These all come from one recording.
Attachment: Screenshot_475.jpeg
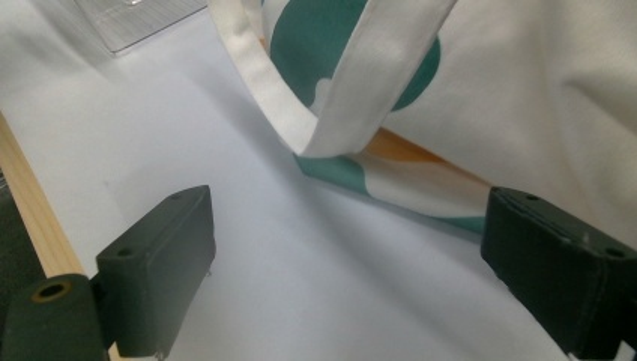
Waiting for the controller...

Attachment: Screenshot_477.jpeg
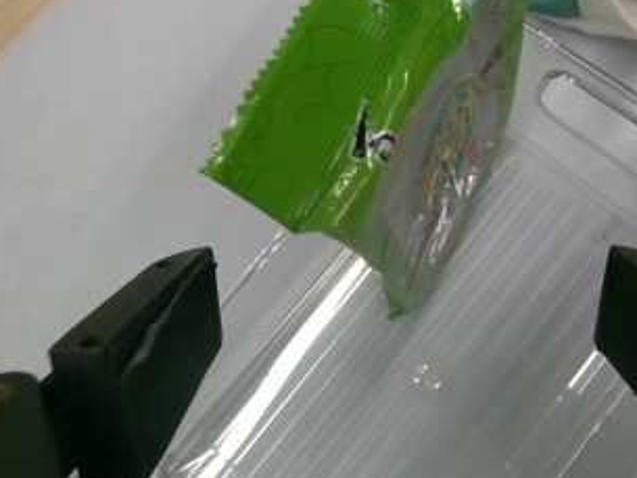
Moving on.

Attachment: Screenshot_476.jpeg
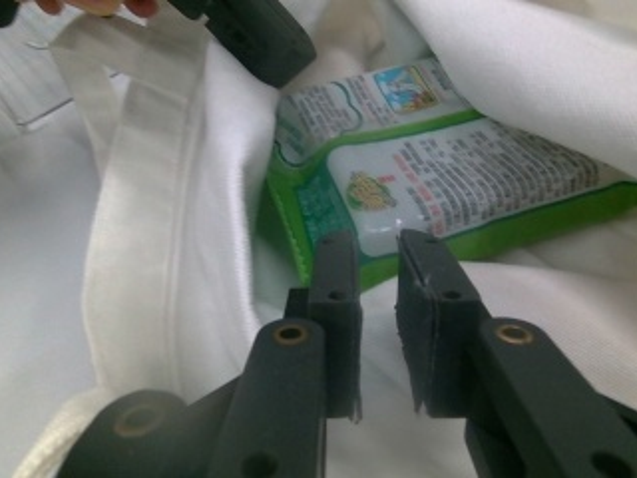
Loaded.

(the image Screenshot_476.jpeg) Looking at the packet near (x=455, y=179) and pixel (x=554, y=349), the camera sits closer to pixel (x=554, y=349).
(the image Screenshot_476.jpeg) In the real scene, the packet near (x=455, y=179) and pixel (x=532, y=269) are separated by 0.04 meters, point to point.
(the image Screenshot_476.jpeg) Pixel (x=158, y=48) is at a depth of 0.20 meters.
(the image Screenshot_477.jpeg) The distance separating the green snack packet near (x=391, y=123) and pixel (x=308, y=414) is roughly 0.17 meters.
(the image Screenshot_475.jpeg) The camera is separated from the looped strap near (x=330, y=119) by 0.14 meters.
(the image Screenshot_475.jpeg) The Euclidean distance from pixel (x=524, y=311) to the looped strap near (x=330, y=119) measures 0.13 meters.
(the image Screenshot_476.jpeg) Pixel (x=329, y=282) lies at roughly 0.08 meters from the camera.
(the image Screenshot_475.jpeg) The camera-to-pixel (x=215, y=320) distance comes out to 0.17 meters.
